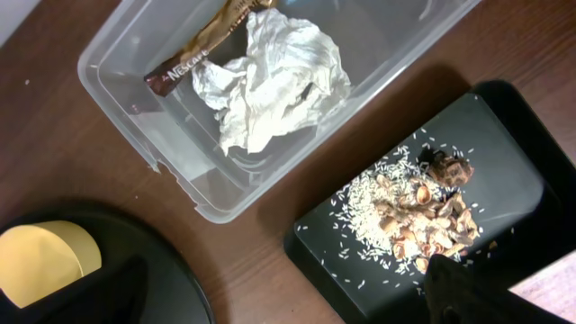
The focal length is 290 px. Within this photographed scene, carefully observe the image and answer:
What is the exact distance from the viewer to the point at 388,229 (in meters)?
0.328

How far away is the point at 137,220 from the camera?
0.377 metres

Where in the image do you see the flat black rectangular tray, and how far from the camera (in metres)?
(504, 181), 0.309 metres

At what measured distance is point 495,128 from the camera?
30.1 cm

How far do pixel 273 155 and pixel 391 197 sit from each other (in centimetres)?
14.0

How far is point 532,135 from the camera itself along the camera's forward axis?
0.284m

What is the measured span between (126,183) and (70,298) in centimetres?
34.4

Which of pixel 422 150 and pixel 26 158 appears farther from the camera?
pixel 26 158

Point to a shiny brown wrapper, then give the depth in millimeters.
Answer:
[193,58], 294 millimeters

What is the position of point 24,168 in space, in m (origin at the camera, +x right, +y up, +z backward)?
(-0.349, -0.010, -0.387)

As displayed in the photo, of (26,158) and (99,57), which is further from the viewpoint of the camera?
(26,158)

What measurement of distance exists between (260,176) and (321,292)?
155mm

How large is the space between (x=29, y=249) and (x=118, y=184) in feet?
0.443

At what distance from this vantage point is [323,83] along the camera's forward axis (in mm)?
292

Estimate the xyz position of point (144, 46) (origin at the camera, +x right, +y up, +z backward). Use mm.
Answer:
(-137, 112, -282)

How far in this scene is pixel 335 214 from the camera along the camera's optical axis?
0.338m

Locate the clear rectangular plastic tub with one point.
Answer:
(136, 100)

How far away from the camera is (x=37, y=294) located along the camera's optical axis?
0.380 metres

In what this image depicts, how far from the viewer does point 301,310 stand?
1.203 feet

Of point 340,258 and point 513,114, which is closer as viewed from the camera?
point 513,114
